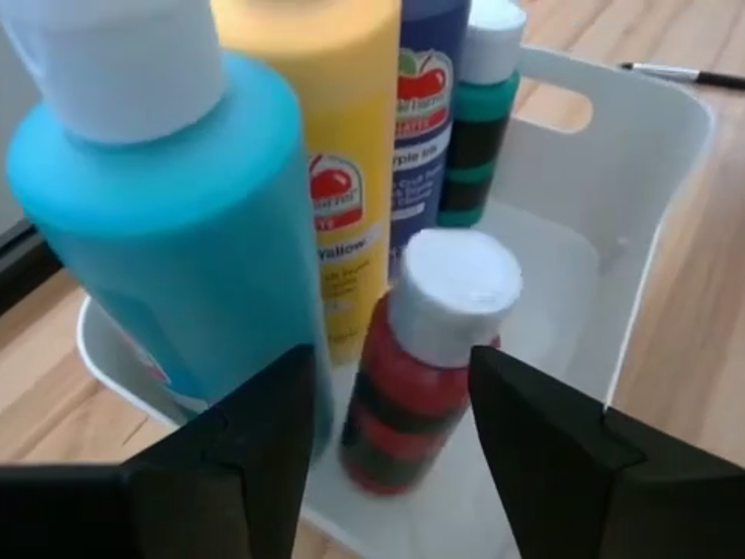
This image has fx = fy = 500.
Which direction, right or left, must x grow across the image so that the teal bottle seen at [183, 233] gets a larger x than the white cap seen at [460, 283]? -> Left
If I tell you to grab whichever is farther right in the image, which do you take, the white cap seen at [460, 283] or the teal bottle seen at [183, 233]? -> The white cap
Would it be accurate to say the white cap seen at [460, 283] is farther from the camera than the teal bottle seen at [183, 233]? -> Yes
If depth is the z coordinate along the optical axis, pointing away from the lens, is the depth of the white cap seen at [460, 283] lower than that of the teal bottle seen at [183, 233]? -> No
